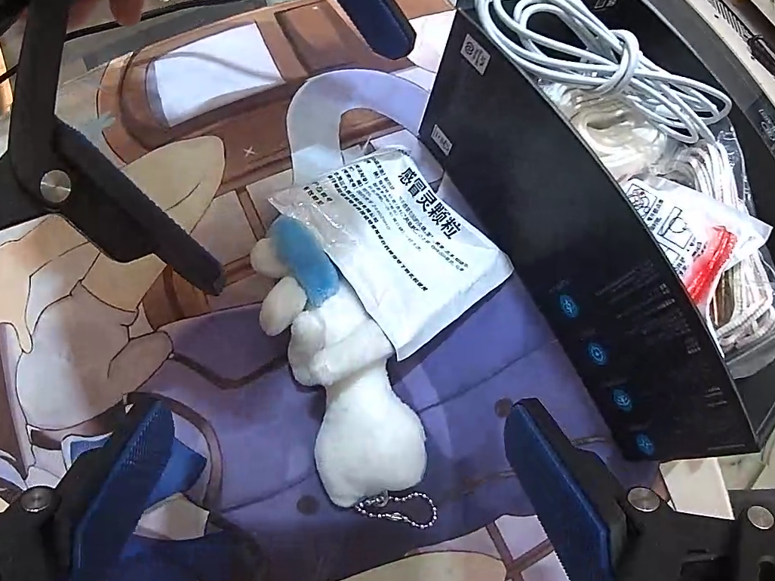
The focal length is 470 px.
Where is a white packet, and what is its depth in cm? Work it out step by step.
Position in the image: (415, 261)
Edge pixels: (339, 169), (459, 316)
Size in pixels = √((459 − 339)² + (316 − 169)²) = 190 px
Physical size ≈ 7.2 cm
Depth = focal length × physical size / size in pixels = 470 × 7.2 / 190 = 17.8 cm
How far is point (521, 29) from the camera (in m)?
0.128
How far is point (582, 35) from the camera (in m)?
0.137
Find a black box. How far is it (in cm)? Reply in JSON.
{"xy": [595, 272], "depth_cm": 13.3}
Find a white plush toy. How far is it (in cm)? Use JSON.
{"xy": [369, 452], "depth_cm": 13.8}
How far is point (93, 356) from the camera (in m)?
0.166
